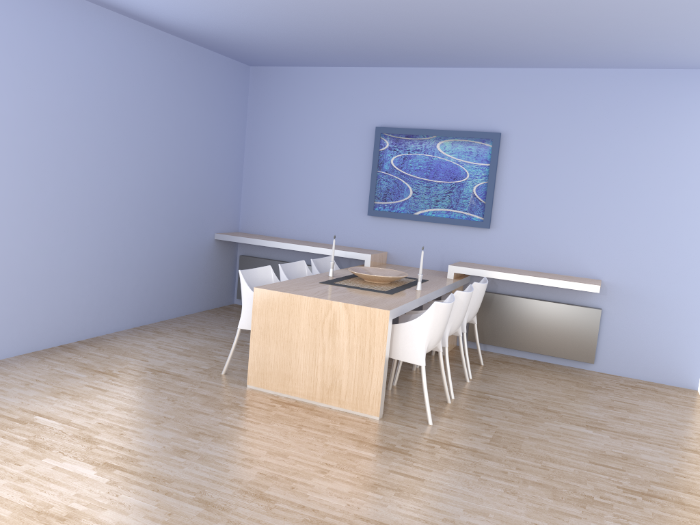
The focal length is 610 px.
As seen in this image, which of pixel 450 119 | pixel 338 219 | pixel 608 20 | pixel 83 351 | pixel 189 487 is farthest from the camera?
pixel 338 219

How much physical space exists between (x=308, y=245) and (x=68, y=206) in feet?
7.51

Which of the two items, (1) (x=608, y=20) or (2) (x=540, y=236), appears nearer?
(1) (x=608, y=20)

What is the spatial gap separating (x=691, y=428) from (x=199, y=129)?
16.4 feet

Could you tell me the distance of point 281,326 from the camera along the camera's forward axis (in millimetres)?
4127

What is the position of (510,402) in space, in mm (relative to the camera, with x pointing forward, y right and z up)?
(4459, 1179, -1033)

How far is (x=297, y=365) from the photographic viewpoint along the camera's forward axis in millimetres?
4098

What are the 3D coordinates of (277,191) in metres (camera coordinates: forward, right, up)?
(6.73, -0.80, 0.79)

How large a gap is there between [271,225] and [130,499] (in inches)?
172

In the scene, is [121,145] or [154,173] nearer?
[121,145]

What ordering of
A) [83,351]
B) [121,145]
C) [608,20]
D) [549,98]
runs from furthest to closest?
1. [549,98]
2. [121,145]
3. [83,351]
4. [608,20]

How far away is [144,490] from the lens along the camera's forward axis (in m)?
2.78

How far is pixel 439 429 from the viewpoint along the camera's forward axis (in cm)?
382

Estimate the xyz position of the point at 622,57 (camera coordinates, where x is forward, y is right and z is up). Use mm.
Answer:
(4900, 2202, 1655)

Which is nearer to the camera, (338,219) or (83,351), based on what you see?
(83,351)

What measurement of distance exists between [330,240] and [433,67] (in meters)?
2.05

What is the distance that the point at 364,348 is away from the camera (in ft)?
12.8

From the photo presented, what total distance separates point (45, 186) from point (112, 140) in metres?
0.76

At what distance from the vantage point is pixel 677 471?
352 cm

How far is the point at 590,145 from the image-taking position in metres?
5.42

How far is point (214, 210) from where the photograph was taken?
21.3ft

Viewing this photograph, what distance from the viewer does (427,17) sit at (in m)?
4.28

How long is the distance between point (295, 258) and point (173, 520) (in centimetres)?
430
